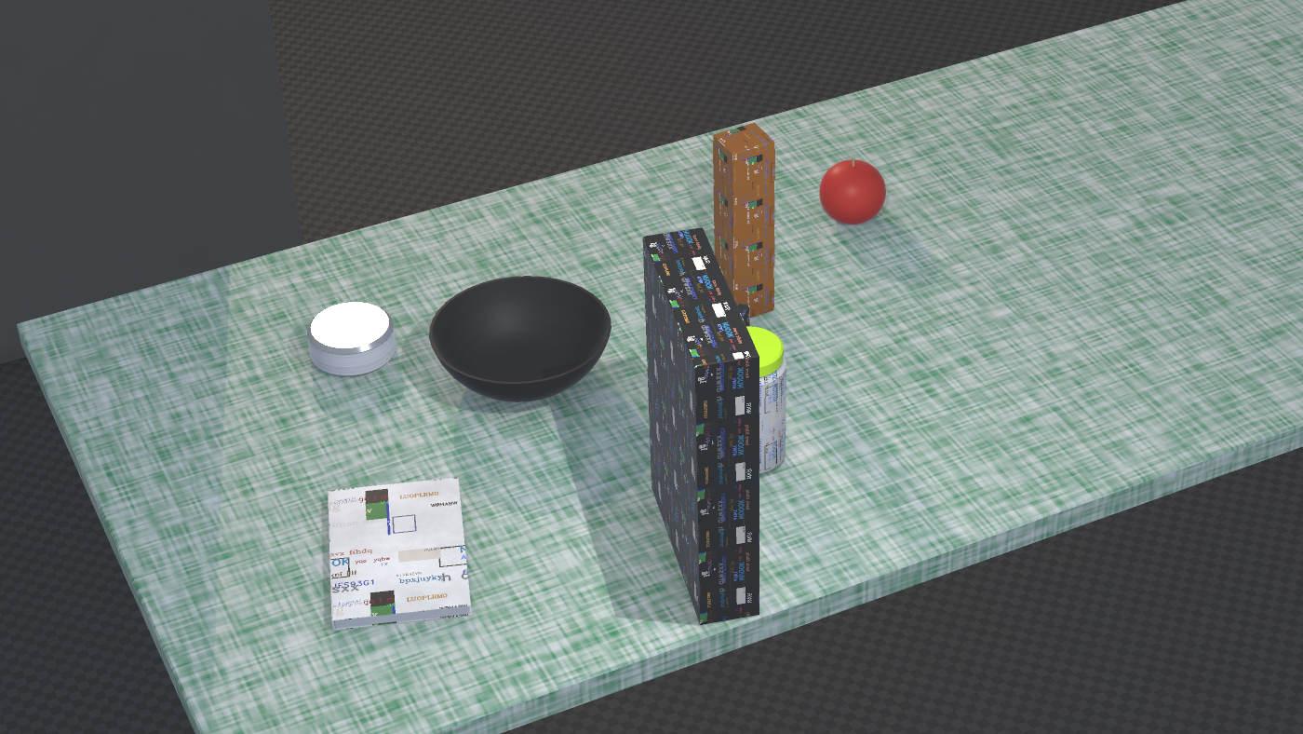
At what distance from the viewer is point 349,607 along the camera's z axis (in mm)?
2040

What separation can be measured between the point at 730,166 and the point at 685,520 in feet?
1.347

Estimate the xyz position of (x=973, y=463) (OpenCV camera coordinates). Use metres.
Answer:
(0.298, 0.089, 2.191)

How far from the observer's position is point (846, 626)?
3.070 metres

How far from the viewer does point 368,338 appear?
7.585 ft

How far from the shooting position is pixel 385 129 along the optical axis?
13.397ft

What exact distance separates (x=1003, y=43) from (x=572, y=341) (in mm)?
2127

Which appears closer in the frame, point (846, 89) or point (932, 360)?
point (932, 360)

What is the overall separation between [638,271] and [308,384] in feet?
1.209

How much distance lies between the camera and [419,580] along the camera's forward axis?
206.5 centimetres

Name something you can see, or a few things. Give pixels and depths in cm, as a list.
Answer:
- can [351, 339]: 231.2 cm
- bowl [520, 336]: 235.2 cm

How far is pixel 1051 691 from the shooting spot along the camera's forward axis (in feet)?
9.732

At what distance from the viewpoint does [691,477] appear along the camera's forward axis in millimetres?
1957

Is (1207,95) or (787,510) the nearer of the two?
(787,510)

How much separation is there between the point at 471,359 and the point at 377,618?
1.207 feet

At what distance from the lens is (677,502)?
204.6 cm

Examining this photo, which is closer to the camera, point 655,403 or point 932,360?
point 655,403

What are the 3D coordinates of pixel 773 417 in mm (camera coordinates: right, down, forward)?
(111, 46, 2147)
